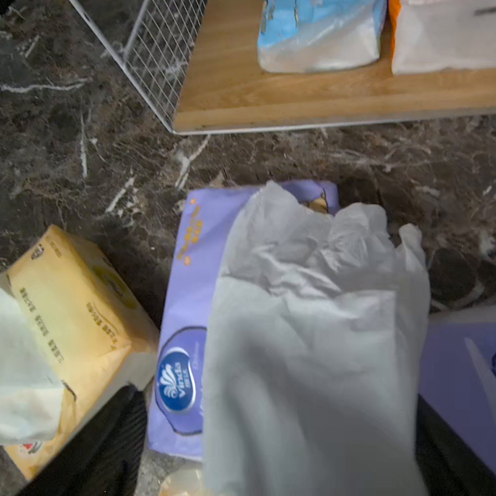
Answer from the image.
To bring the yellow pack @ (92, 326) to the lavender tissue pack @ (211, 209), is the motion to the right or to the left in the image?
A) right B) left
A)
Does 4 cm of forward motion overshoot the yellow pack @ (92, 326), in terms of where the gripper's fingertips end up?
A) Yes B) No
B)
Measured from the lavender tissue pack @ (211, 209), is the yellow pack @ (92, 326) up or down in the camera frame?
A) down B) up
A)
